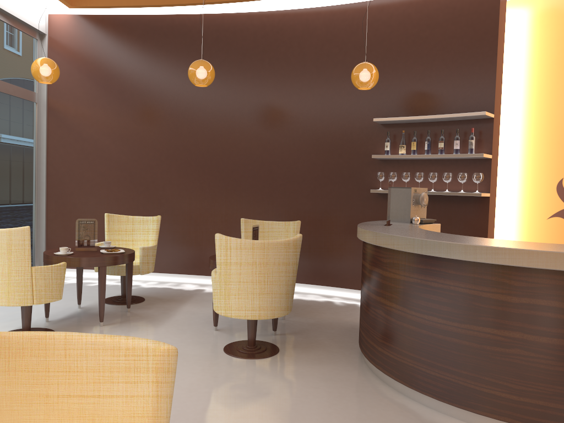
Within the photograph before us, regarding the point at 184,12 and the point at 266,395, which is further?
the point at 184,12

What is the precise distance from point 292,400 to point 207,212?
13.5ft

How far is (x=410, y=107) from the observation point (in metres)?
5.96

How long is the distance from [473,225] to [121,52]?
5.32 metres

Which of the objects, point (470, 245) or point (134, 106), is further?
point (134, 106)

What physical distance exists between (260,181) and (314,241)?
113cm

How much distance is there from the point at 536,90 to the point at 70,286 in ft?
20.8

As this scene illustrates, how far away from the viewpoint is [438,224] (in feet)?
15.4

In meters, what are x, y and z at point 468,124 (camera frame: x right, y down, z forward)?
(2.13, -0.99, 5.55)

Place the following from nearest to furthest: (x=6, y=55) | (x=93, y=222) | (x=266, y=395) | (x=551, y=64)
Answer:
(x=266, y=395) → (x=93, y=222) → (x=551, y=64) → (x=6, y=55)

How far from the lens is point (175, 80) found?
6.95 metres

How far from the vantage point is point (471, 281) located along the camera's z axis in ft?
9.57

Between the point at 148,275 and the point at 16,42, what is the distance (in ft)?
11.9

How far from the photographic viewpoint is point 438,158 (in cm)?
566

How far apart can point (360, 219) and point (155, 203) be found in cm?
296

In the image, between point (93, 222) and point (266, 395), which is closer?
point (266, 395)

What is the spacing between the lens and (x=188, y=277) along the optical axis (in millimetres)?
7156

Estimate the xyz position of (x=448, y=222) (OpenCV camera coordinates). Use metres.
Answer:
(1.95, 0.13, 5.72)

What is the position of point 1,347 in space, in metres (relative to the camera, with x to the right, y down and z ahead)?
(-0.73, 0.35, 1.27)

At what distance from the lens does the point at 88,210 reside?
717cm

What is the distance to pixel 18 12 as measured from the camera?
639cm

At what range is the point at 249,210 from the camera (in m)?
6.84

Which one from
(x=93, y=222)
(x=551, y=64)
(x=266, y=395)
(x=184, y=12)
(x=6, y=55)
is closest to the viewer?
(x=266, y=395)
